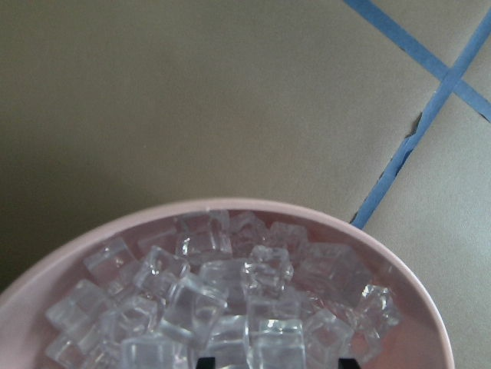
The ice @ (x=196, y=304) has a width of 1 inch.
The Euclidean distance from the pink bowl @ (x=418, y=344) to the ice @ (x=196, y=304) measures 4 inches.
